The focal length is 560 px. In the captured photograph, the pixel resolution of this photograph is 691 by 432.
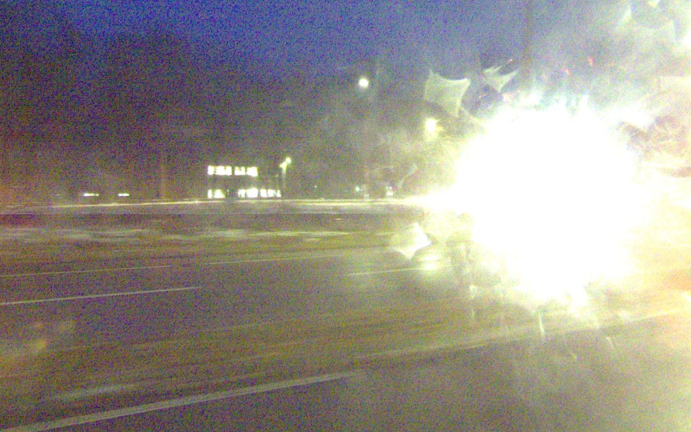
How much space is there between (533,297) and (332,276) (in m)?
3.38

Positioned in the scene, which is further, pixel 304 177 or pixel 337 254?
pixel 304 177

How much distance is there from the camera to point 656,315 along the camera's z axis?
7.62m

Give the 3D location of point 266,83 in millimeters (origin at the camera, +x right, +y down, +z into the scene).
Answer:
(-9211, -14595, 63604)

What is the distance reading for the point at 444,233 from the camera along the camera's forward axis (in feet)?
58.6

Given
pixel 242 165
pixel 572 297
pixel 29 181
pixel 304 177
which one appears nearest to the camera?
pixel 572 297

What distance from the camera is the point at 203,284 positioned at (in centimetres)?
889

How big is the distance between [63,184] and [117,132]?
590 cm

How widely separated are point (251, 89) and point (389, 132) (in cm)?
3453

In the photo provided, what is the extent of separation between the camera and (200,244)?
42.8 ft

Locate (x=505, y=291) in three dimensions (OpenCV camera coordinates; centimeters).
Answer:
(226, 103, 819)

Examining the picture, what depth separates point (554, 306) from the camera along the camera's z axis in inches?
285

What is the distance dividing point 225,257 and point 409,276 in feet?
15.5

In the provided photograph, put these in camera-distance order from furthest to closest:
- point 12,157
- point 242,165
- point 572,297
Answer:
point 242,165
point 12,157
point 572,297

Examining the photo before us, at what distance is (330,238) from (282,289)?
6.97 meters

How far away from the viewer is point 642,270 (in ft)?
33.7

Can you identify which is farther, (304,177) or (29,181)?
(304,177)

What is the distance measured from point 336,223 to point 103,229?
7.44 meters

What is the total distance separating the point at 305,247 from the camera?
14.4m

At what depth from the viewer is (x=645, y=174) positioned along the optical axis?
212ft

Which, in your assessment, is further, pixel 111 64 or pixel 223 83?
pixel 223 83

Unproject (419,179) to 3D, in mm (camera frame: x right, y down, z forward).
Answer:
(4430, -2183, 34426)

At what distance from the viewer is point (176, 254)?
12380 mm
